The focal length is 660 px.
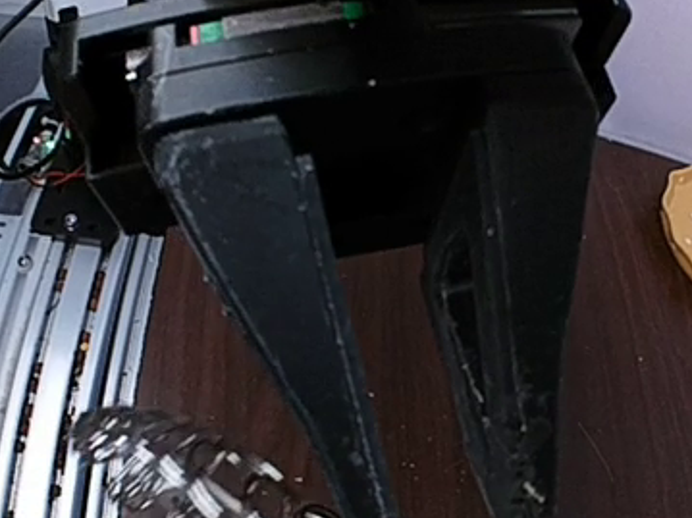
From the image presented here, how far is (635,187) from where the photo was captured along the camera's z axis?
0.654 m

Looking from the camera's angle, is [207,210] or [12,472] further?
[12,472]

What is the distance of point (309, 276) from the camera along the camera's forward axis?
0.091 metres

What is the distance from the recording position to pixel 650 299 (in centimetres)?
57.2

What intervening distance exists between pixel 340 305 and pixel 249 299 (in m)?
0.013

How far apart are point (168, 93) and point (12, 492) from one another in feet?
1.225

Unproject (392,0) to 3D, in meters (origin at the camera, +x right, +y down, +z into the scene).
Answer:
(0.007, -0.042, 0.101)

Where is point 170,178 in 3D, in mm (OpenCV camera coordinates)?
(-25, -12, 91)

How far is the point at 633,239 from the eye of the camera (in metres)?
0.608

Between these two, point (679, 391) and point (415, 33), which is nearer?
point (415, 33)

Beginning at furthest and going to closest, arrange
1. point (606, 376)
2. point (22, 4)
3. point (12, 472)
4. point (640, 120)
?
point (640, 120) > point (22, 4) > point (606, 376) > point (12, 472)

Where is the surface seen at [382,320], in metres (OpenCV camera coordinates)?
(0.028, 0.047, 0.496)

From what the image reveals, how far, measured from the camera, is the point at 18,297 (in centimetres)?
43.7

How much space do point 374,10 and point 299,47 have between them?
0.014 m

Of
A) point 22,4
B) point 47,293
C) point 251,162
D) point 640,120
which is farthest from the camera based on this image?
point 640,120

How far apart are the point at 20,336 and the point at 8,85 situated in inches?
10.12

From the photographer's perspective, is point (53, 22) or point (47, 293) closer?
point (53, 22)

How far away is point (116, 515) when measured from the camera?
14.82 inches

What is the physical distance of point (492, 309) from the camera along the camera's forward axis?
9.3 cm

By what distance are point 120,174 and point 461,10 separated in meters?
0.062

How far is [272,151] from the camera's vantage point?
0.091 metres

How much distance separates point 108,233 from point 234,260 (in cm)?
42.0

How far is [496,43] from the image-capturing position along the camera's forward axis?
98mm
